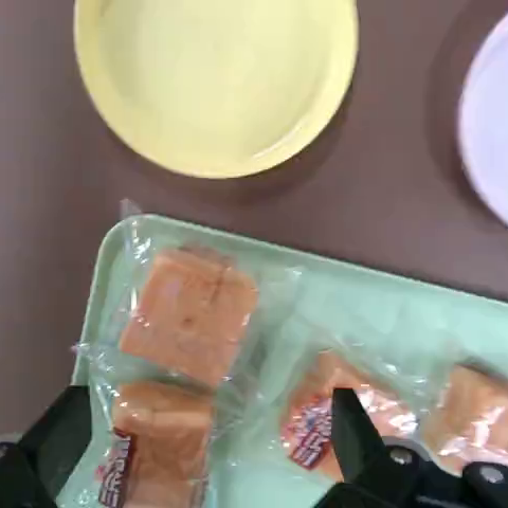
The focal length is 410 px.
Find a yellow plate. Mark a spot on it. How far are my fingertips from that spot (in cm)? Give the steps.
Where the fingertips would meet: at (214, 393), depth ≈ 15.6 cm
Yellow plate: at (216, 89), depth ≈ 28.6 cm
Forward = object depth - fingertip depth = 28.6 - 15.6 = 13.0 cm
Right of the fingertips ≈ -0.5 cm
Down from the fingertips ≈ -17.0 cm
Total distance = √(forward² + right² + down²) = √(13.0² + (-0.5)² + (-17.0)²) = 21.4 cm
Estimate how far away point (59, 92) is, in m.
0.284
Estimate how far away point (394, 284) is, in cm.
31.4
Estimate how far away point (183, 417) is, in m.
0.269
